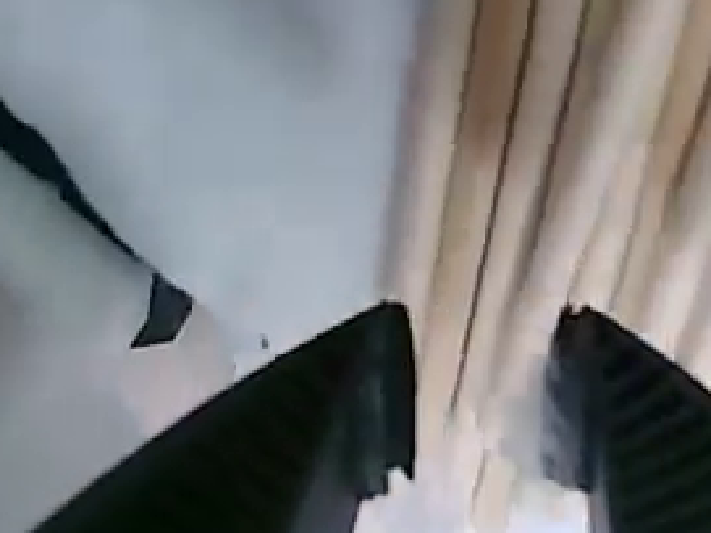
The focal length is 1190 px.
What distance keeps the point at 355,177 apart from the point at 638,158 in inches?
1.55

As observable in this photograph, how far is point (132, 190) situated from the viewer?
0.17 meters

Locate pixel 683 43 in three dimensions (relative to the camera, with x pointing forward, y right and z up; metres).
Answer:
(0.148, 0.042, 0.028)

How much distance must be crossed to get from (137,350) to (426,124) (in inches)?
2.44

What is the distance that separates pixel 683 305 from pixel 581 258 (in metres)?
0.02

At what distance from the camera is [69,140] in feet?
0.56

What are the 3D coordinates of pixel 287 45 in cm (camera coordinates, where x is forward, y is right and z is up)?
(15.3, -0.9, 2.9)

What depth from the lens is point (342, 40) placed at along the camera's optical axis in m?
0.15

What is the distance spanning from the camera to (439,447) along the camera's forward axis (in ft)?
0.67

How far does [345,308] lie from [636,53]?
0.06 metres

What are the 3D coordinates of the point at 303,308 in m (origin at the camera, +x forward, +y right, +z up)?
(0.184, -0.008, -0.006)

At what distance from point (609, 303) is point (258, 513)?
8.6cm

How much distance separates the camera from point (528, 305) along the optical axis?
0.18m

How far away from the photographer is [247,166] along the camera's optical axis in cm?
16.6

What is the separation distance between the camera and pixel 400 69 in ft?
0.51

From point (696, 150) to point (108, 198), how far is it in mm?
84

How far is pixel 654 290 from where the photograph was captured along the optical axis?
0.17 m

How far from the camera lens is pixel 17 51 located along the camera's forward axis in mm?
162
